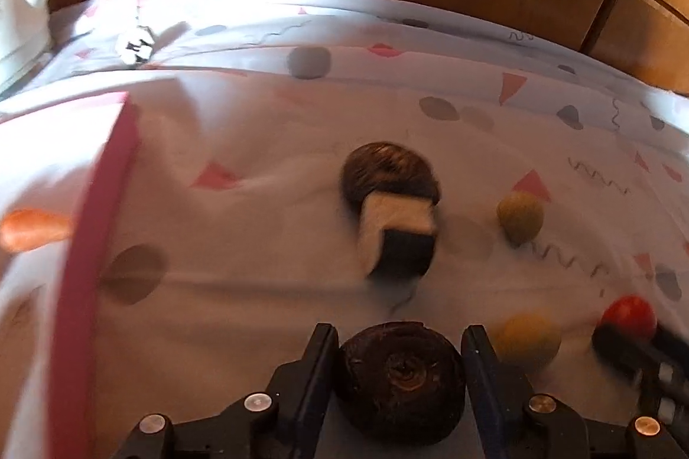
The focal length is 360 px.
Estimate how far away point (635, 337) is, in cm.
13.7
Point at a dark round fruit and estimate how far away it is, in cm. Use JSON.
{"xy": [402, 381], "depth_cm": 9.9}
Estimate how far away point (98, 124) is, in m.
0.133
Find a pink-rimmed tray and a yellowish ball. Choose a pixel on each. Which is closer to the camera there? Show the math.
Pink-rimmed tray: pixel (92, 276), depth: about 10.6 cm
Yellowish ball: pixel (519, 216), depth: about 18.1 cm
Comparison: 10.6 < 18.1
Closer to the camera: pink-rimmed tray
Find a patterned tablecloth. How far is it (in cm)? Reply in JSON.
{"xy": [260, 299], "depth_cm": 13.3}
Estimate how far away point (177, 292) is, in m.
0.123
